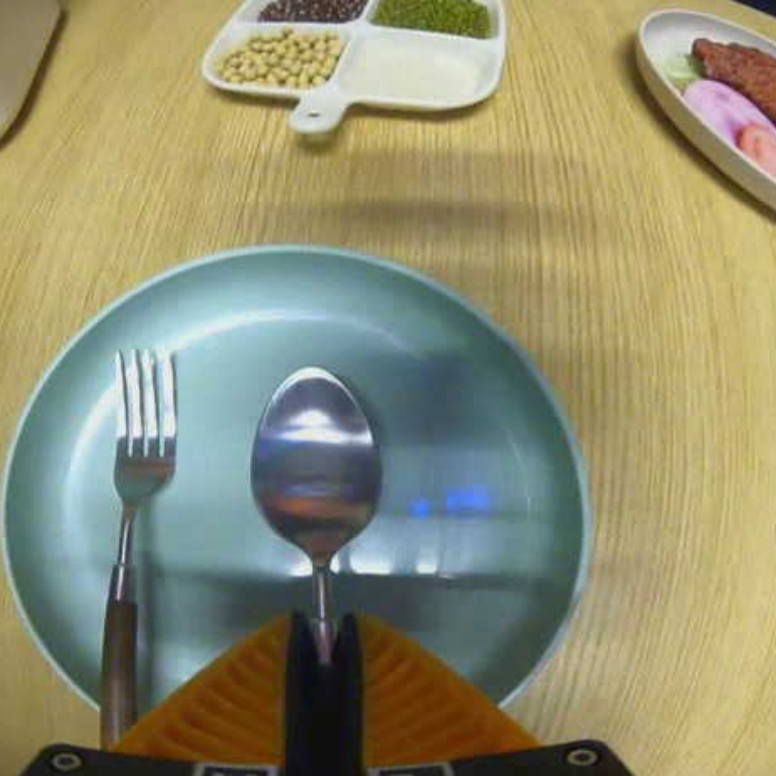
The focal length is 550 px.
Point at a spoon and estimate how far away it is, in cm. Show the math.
Pixel: (316, 454)
Opposite edges: (276, 531), (379, 489)
Span in the image = √((379 - 276)² + (531 - 489)²) = 111 px
Real span ≈ 3.6 cm
Depth = focal length · real span / span in the image = 550 · 3.6 / 111 = 17.8 cm
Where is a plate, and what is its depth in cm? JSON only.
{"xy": [466, 563], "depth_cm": 17.9}
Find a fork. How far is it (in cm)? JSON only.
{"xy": [145, 462], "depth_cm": 19.9}
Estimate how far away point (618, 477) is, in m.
0.187
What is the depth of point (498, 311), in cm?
21.0
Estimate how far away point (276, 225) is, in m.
0.233
